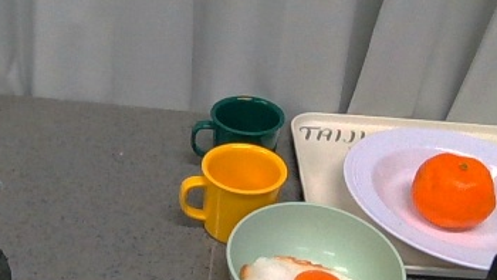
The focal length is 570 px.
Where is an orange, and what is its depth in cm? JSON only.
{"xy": [452, 184], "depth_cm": 51.5}
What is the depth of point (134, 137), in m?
0.670
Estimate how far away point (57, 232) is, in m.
0.513
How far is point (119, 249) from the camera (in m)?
0.498
